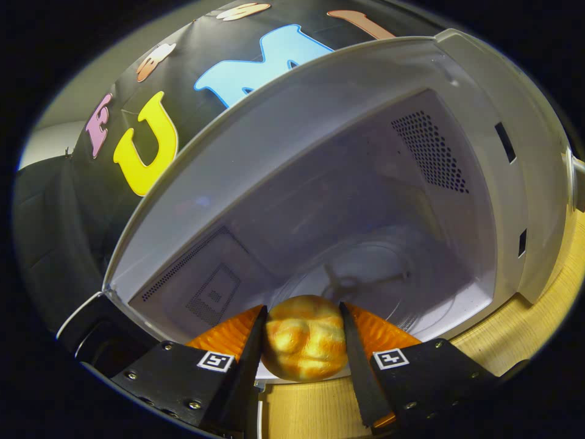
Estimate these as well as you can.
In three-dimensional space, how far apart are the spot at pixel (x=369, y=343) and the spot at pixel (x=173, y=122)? 0.635 metres
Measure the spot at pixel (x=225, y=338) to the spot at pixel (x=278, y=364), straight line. 0.037 metres
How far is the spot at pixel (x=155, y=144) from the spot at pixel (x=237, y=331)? 0.602 metres
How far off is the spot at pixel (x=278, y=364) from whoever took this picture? 0.088 metres
